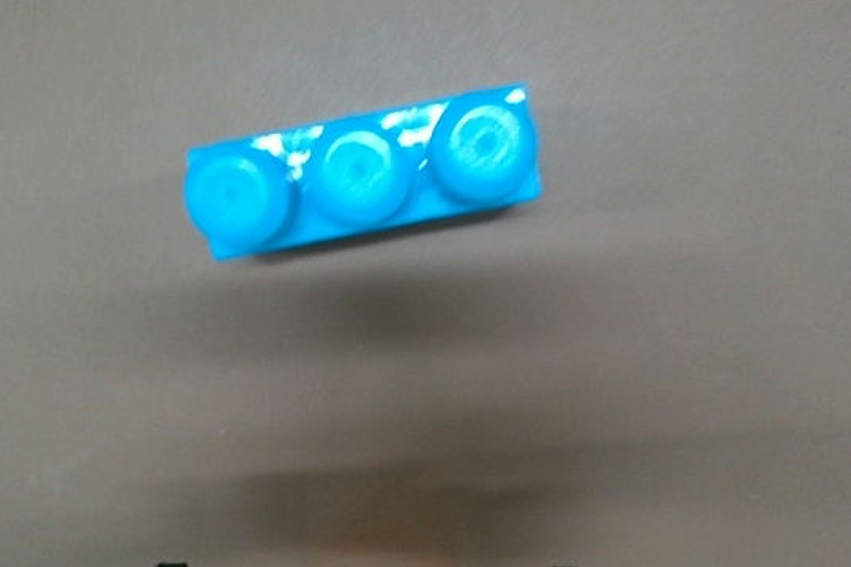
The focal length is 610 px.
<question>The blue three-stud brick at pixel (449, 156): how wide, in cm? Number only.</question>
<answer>2.9</answer>
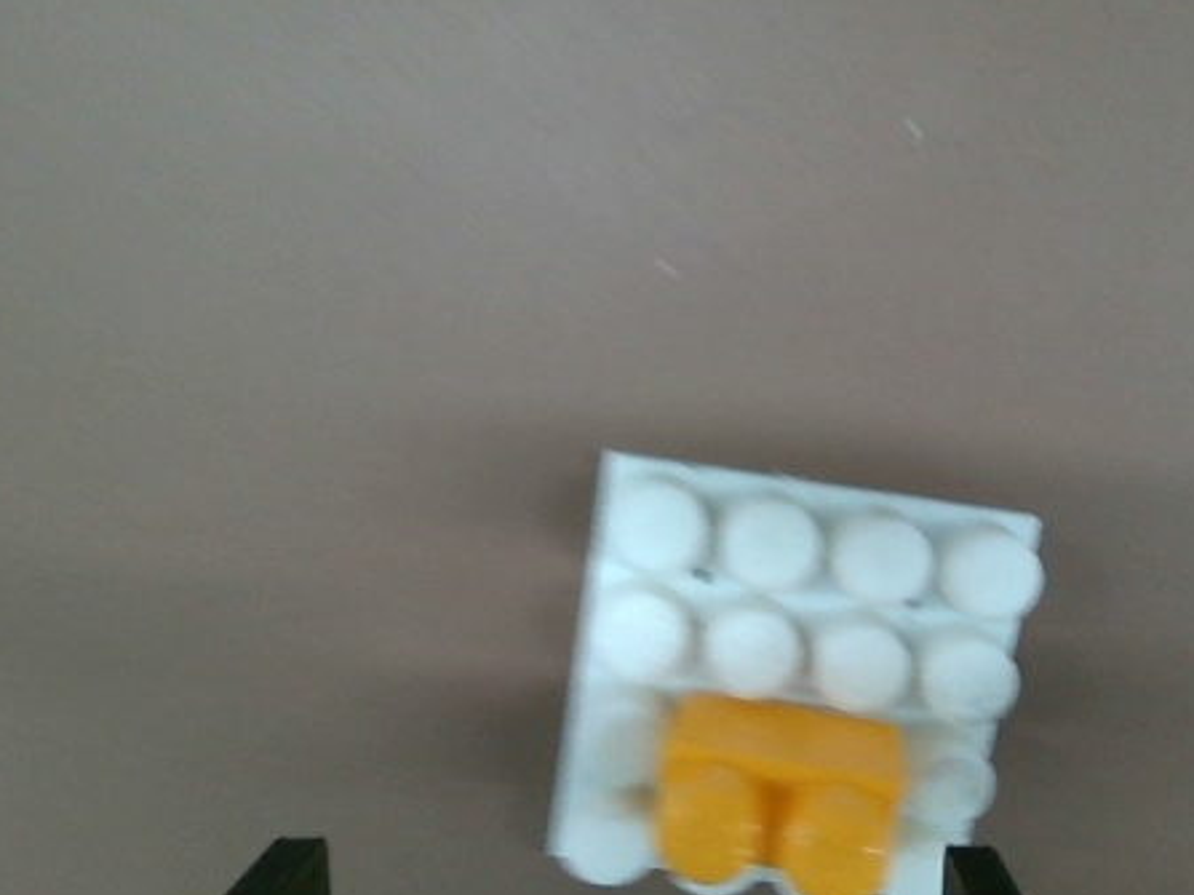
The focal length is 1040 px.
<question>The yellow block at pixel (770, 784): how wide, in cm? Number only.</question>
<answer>4.3</answer>
